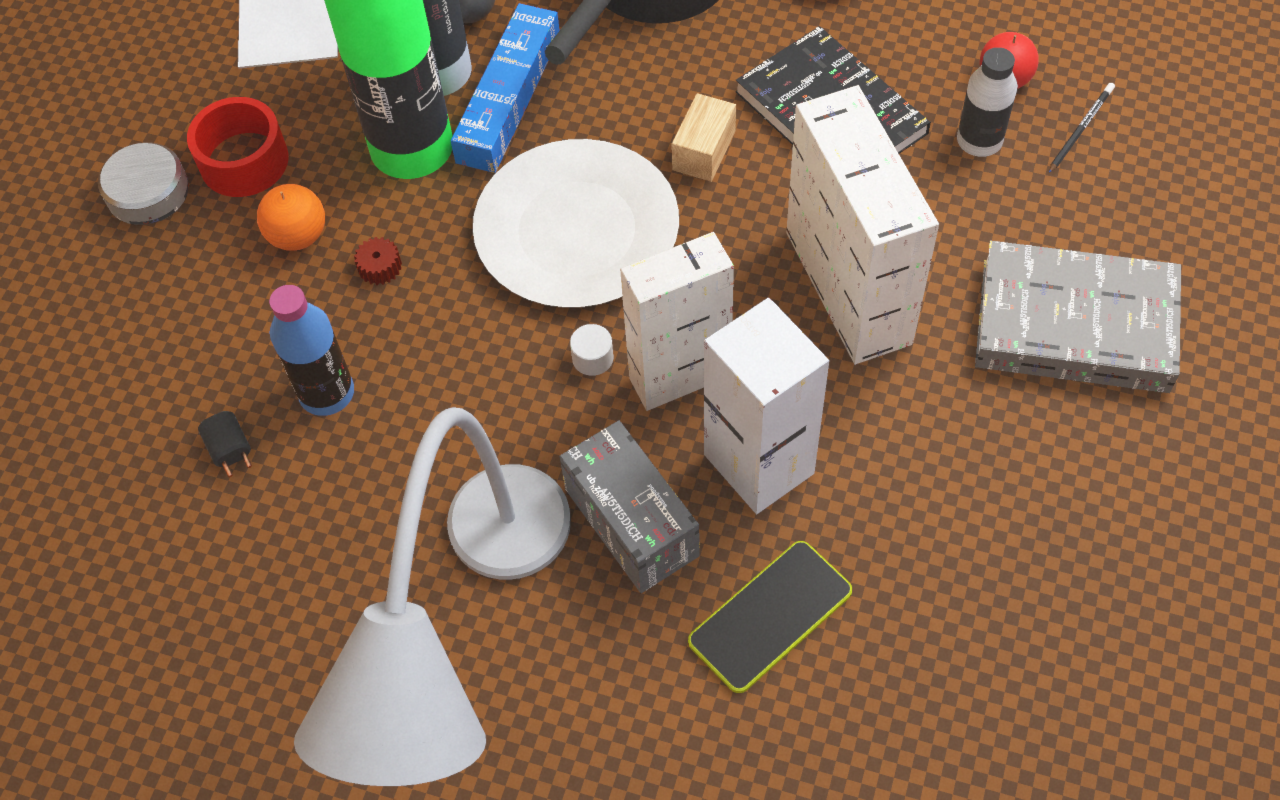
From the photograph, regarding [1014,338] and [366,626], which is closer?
[366,626]

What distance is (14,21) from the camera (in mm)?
1735

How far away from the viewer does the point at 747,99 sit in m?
1.636

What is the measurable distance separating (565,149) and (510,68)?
0.360 ft

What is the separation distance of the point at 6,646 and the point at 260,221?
0.462 metres

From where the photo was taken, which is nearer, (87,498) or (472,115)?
(87,498)

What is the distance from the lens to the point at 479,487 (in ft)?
4.614

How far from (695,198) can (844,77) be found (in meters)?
0.211

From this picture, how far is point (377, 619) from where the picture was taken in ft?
3.273

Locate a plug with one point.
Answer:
(225, 440)

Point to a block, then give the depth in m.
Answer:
(703, 137), 1.562 m

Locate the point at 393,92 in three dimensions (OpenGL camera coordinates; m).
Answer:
(-0.236, 0.294, -1.490)

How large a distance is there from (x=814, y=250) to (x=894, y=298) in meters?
0.116

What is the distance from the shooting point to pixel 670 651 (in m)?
1.342

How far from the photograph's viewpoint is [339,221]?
158.2cm

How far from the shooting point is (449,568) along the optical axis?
1388mm

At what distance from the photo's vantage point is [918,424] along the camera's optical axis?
1.442 metres

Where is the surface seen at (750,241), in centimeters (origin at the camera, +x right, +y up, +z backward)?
(11.0, 15.8, -155.1)

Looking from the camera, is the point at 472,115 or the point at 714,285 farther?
the point at 472,115
